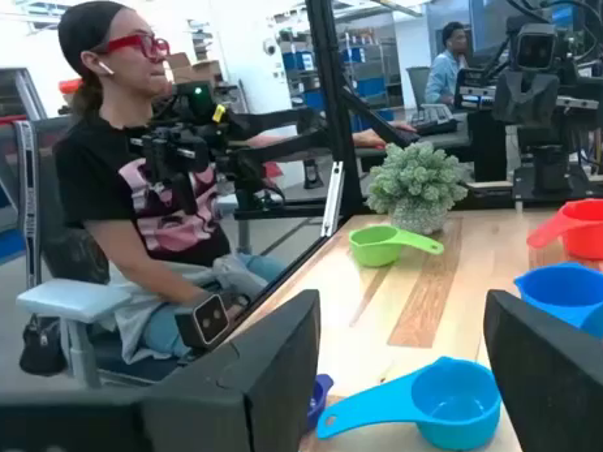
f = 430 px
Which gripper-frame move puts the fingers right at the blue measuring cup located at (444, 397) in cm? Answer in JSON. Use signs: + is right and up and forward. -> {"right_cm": 5.0, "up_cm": -16.8, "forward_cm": 15.8}
